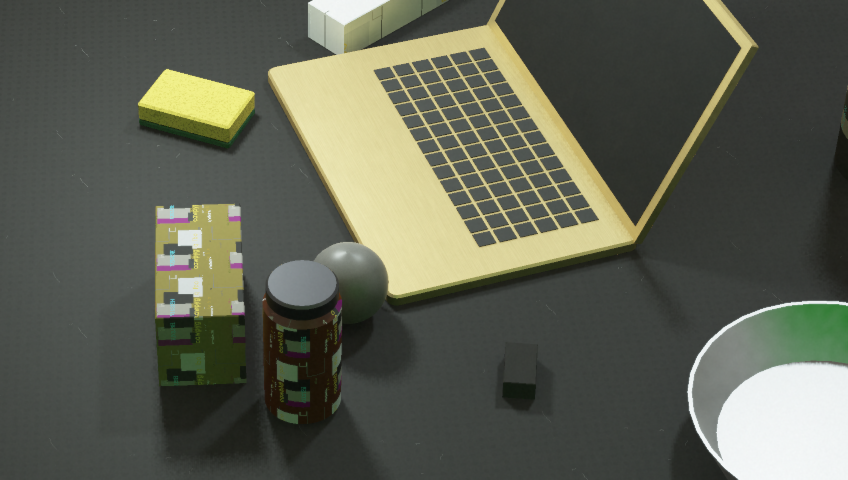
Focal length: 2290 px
camera range to the box at pixel (199, 295):
1.79 m
camera depth of the ball at pixel (357, 279):
1.84 m
lens-to-point at (100, 301) distance:
1.89 m
range the point at (201, 147) to the laptop at pixel (515, 134):
0.28 m
Distance (the box at pixel (199, 295), the ball at pixel (357, 279)):
0.13 m
viewer distance to the sponge at pixel (196, 108):
2.05 m
